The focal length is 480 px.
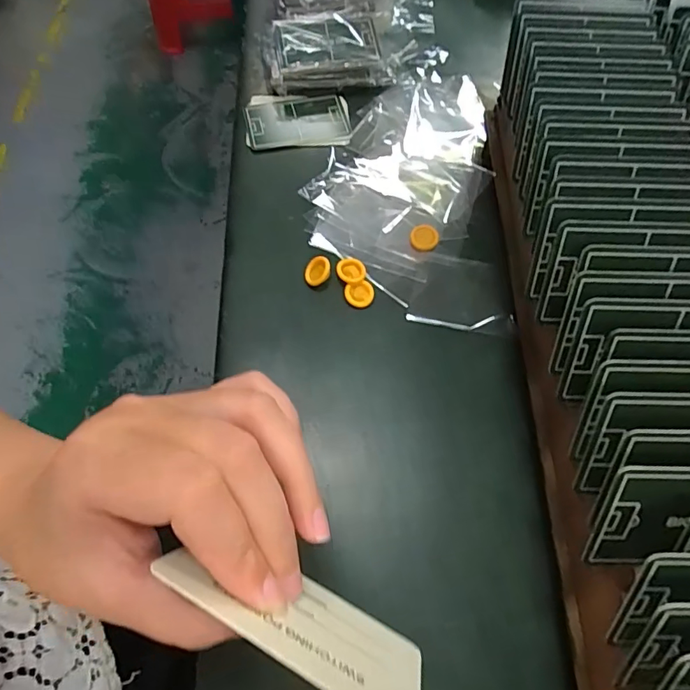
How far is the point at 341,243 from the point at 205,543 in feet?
0.841

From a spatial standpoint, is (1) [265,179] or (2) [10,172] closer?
(1) [265,179]

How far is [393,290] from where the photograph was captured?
1.099ft

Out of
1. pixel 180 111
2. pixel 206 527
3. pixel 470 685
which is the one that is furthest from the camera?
pixel 180 111

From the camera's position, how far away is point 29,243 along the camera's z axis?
136.4 centimetres

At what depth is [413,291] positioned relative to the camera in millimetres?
335

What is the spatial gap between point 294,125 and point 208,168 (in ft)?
3.867

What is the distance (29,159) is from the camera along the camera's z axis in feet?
4.938

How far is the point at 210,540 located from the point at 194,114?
171.3cm

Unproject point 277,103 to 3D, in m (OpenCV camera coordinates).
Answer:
(-0.059, -0.210, 0.421)

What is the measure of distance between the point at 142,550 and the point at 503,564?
191 millimetres

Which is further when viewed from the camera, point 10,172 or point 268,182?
point 10,172

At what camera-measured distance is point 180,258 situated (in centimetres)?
126.3

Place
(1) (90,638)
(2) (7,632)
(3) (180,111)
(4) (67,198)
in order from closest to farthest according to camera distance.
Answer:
(2) (7,632) < (1) (90,638) < (4) (67,198) < (3) (180,111)

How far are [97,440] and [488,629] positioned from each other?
0.214 metres

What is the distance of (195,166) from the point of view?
1.487 meters

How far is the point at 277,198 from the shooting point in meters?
0.371

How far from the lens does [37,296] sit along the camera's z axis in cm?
123.1

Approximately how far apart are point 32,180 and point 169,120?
45.9 cm

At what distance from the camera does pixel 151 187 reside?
1417 millimetres

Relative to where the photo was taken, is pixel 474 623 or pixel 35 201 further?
pixel 35 201

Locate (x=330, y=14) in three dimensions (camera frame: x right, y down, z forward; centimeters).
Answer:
(-1.3, -29.3, 43.0)

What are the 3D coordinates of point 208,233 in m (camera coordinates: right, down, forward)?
(-0.367, -0.300, 1.297)
